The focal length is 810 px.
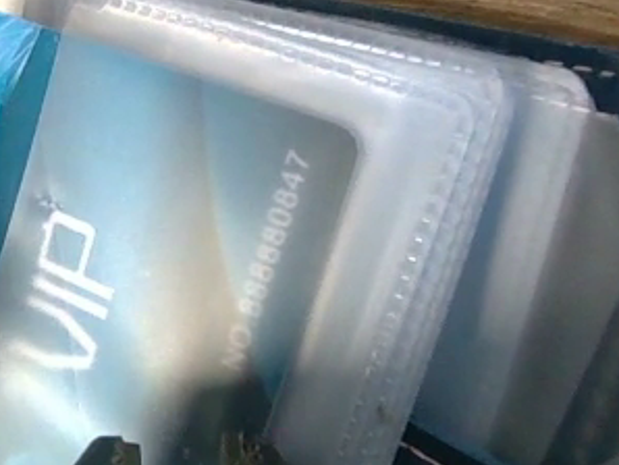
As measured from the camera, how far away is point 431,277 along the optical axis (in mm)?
83

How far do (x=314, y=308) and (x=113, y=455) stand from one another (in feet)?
0.09

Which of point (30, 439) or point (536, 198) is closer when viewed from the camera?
point (536, 198)

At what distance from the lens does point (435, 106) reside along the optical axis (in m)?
0.08

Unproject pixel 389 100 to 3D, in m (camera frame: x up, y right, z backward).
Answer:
(0.013, 0.008, -0.083)

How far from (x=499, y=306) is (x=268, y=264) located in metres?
0.02

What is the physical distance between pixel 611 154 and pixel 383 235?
0.074 ft

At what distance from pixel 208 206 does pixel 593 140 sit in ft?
0.13

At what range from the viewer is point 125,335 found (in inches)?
3.79

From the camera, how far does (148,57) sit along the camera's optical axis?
93 millimetres

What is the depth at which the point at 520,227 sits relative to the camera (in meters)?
0.08

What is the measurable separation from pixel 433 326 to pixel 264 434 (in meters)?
0.02

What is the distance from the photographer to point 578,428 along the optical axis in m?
0.09

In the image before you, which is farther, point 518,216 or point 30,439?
point 30,439

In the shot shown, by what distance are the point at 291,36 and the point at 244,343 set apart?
0.03 meters

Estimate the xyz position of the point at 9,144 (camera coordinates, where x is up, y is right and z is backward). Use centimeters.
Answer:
(1.1, -3.9, -10.1)

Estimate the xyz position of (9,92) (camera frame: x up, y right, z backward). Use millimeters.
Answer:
(18, -39, -100)

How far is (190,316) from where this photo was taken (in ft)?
0.30

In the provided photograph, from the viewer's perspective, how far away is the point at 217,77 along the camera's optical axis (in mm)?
90

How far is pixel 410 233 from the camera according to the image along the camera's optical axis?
8.3 centimetres
